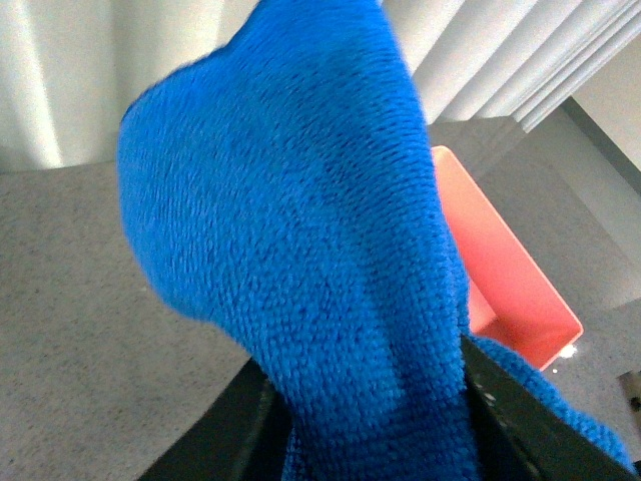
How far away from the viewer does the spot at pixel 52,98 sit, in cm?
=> 38.3 cm
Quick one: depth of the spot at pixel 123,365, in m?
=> 0.389 m
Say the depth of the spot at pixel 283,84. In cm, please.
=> 10.4 cm
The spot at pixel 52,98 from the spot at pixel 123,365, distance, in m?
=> 0.268 m
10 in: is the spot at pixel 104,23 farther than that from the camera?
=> yes
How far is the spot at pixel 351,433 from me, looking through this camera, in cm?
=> 7.4 cm
